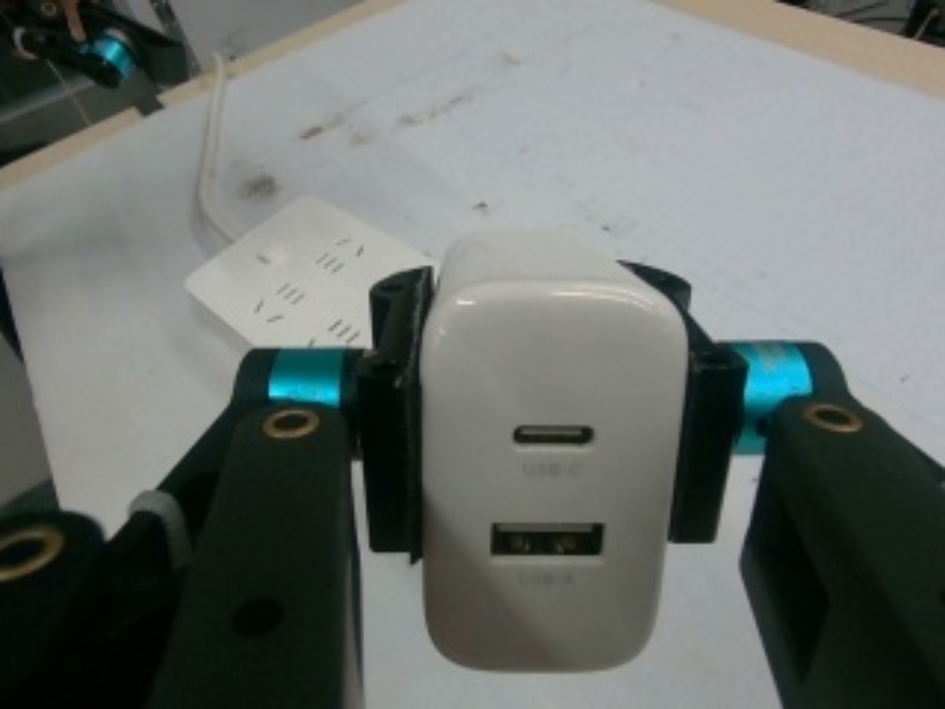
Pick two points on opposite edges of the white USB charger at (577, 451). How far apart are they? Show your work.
Physical size ≈ 3.4 cm
Endpoints: (423, 451), (677, 451)
Size in the image = 677 - 423 = 254 px
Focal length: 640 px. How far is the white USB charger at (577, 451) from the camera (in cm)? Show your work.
Depth = focal length * physical size / size in the image = 640 * 3.4 / 254 = 8.6 cm
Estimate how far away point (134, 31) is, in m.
0.26
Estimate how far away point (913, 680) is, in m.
0.05
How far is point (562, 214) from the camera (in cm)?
35.9
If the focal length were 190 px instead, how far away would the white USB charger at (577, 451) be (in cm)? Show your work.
Depth = focal length * physical size / size in the image = 190 * 3.4 / 254 = 2.5 cm
